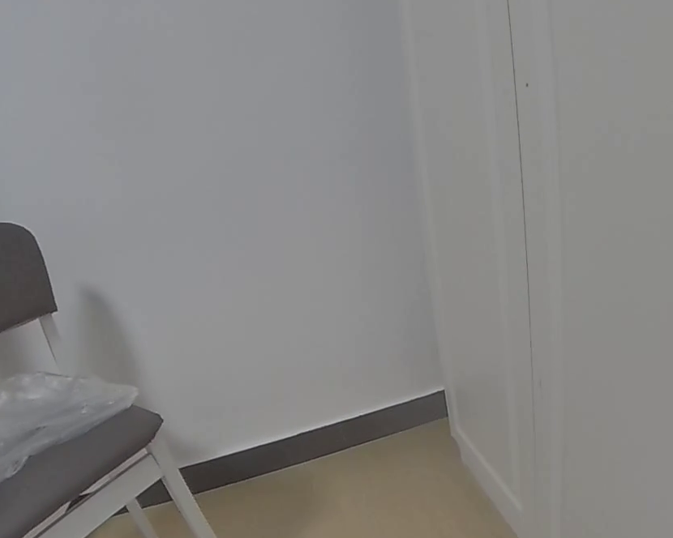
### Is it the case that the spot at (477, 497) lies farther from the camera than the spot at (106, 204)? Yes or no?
No.

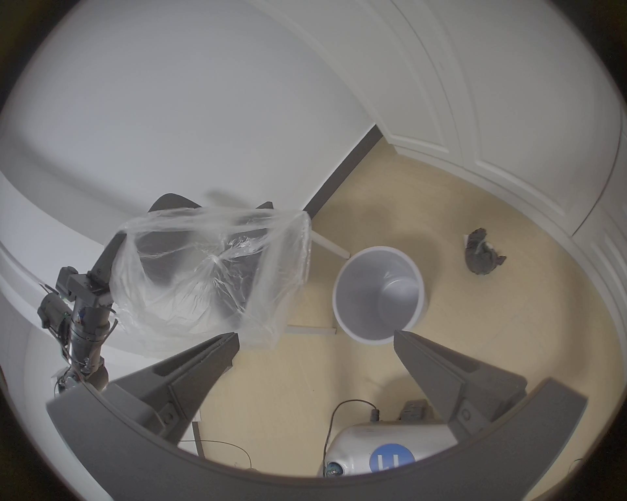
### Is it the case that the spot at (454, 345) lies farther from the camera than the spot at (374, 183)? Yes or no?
No.

